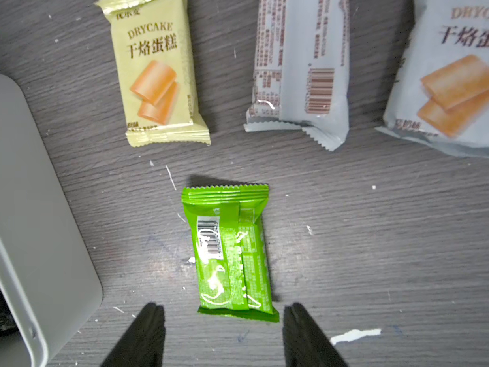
To stop the green packet seen at (222, 210) from being pushed sideways into the pale yellow packet seen at (145, 12), which side of the green packet seen at (222, 210) should a stopper go on, left or right, as the camera sees it?
A. right
B. left
B
Coming at the pale yellow packet seen at (145, 12) from the same side as the green packet seen at (222, 210): is that the left or right in the camera image?
A. left
B. right
B
